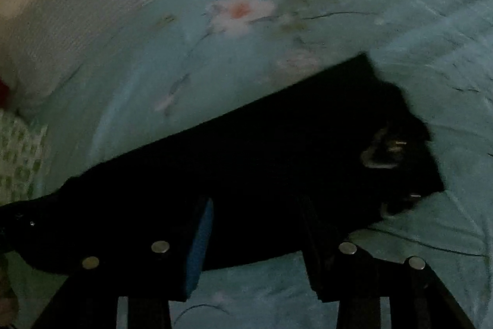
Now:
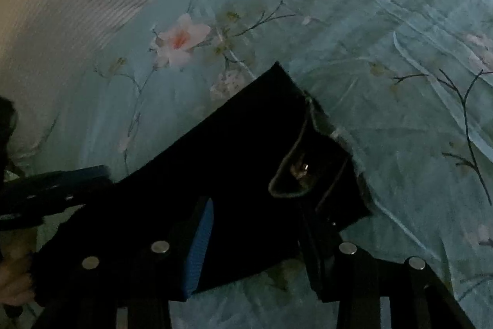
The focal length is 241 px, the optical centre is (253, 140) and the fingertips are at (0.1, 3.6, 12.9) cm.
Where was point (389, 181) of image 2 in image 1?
[451, 168]
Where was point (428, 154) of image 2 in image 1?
[479, 152]
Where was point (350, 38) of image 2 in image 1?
[419, 47]
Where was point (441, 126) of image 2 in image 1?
[488, 134]
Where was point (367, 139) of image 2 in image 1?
[434, 132]
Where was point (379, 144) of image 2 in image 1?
[443, 138]
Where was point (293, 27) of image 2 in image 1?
[366, 25]
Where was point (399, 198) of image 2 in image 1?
[457, 183]
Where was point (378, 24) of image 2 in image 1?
[442, 42]
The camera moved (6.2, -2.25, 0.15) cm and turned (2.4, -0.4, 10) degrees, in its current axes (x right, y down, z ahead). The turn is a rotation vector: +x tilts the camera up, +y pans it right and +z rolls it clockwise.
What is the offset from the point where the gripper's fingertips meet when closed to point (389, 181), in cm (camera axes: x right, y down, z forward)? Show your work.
Match in image 1: (451, 168)
Lens distortion: too large to triangulate
Depth ≈ 14.3 cm
Right of the camera ≈ 9.3 cm
Down from the camera ≈ 2.8 cm
From the fingertips = (right, down, depth) − fingertips = (9.3, 2.8, 14.3) − (0.1, 3.6, 12.9) = (9.2, -0.8, 1.4) cm
If I closed now, would that point be between the fingertips? no
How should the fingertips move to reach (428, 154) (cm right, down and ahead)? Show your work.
Match in image 1: (479, 152)
Lens distortion: too large to triangulate
Depth ≈ 13.6 cm
Right of the camera ≈ 12.3 cm
Down from the camera ≈ 1.0 cm
From the fingertips = (right, down, depth) − fingertips = (12.3, 1.0, 13.6) − (0.1, 3.6, 12.9) = (12.2, -2.6, 0.7) cm
If I closed now, would that point be between the fingertips? no
